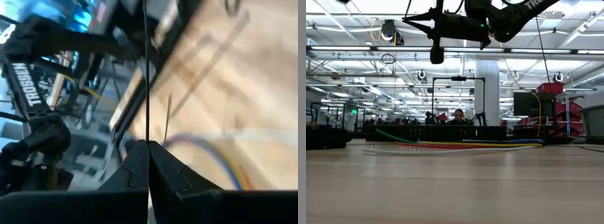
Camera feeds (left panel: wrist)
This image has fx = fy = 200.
Which has the lower depth value, pixel (118, 69) or pixel (250, 32)?

Pixel (250, 32) is closest.

Looking from the camera, how much further away is pixel (262, 119) than pixel (225, 192)?

It's 30.7 cm farther away.

Does the gap between the lens and pixel (205, 65) exceed 66 cm?

no

Can you tell how much farther the camera is from pixel (83, 99) than from pixel (13, 154)?

Pixel (83, 99) is farther by 308.5 cm.

how far apart pixel (83, 99) and pixel (262, 119)

Approximately 328.7 cm.

